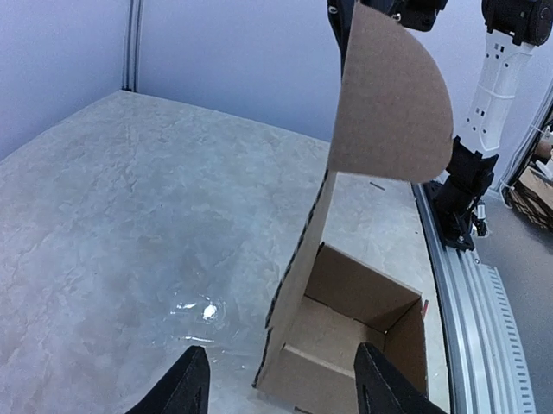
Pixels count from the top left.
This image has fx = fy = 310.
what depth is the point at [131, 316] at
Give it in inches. Maybe 9.9 in.
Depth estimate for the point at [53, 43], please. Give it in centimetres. Close to 39.9 cm.
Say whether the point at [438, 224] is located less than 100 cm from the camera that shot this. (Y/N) Y
